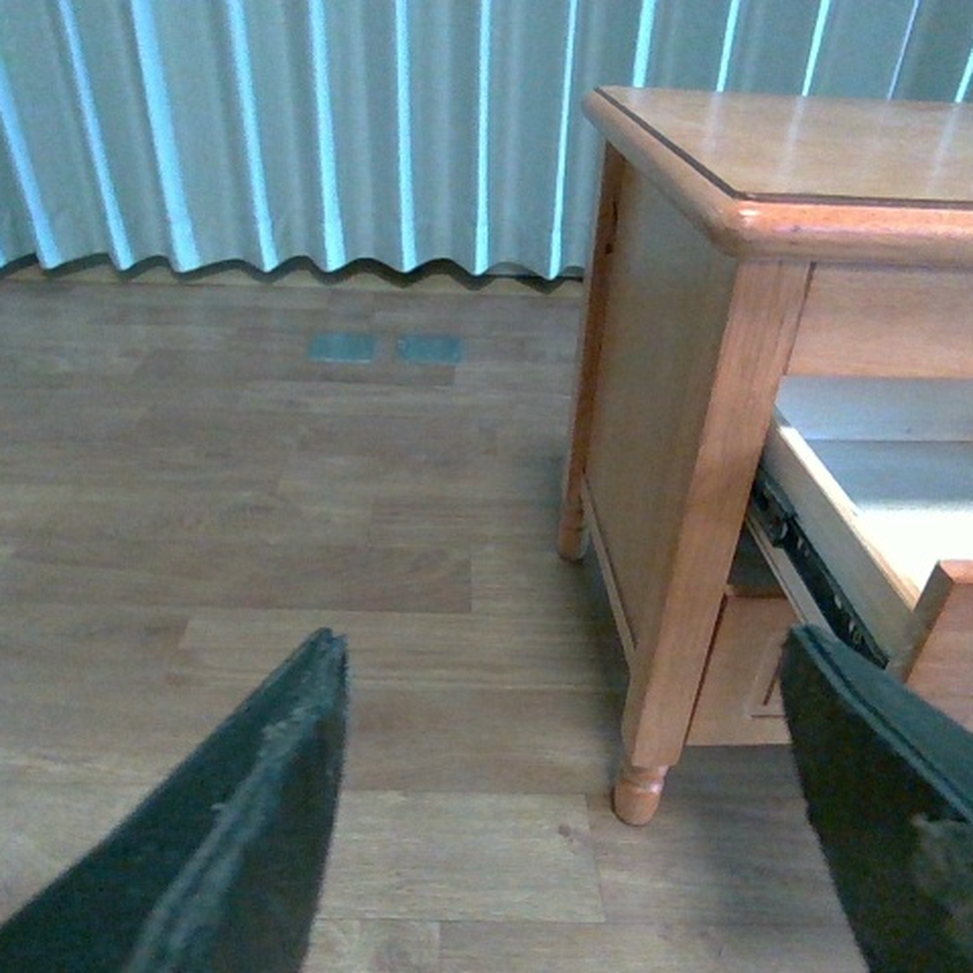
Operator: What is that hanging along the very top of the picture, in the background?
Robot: It is a pale, pleated curtain or set of vertical blinds with light coming through the gaps.
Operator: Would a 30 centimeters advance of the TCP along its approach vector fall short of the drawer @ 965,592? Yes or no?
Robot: no
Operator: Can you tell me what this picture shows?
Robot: A wooden nightstand-like cabinet with a drawer pulled open stands on a wood-look floor in front of a pleated window covering, with two dark gripper fingers in the foreground.
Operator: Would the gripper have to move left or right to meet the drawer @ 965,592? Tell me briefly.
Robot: Right.
